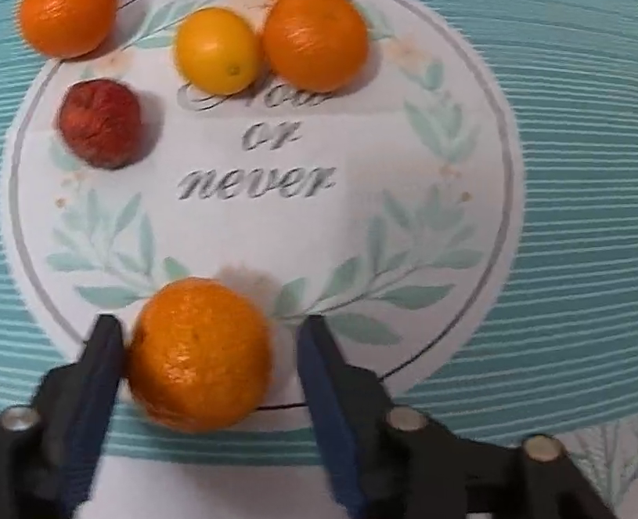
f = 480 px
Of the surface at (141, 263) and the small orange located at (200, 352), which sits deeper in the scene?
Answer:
The surface at (141, 263)
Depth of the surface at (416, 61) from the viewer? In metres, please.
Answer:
Roughly 0.183 metres
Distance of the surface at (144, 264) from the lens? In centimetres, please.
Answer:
Roughly 14.9 centimetres
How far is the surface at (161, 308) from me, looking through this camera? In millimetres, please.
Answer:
Roughly 114 millimetres
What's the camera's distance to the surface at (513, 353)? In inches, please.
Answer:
Roughly 5.9 inches
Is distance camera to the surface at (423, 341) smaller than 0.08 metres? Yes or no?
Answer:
No
